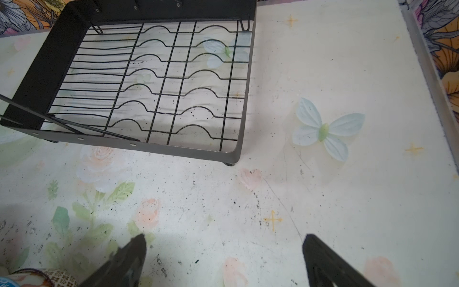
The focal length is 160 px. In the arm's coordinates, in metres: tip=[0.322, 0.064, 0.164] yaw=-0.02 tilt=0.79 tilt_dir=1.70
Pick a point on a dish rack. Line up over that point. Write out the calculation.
Dish rack: at (137, 77)
Where the gripper would land: (239, 221)
Offset right in the picture ~ -0.189 m
Offset up in the picture ~ 0.249 m
Picture right, in the arm's axes = (cos(yaw), sin(yaw)) = (cos(-0.02), sin(-0.02)) = (1.000, -0.020)
Picture up, in the arm's axes = (-sin(yaw), cos(yaw)) = (0.020, 1.000)
Move = offset right * picture right + offset up * picture up = -0.189 * (1.000, -0.020) + 0.249 * (0.020, 1.000) = (-0.184, 0.253) m
New position = tip + move = (0.322, 0.064) + (-0.184, 0.253) = (0.138, 0.317) m
Length of the move = sqrt((-0.184)**2 + 0.253**2) = 0.313 m
Lined up already (within 0.02 m)? 0.313 >= 0.02, so no
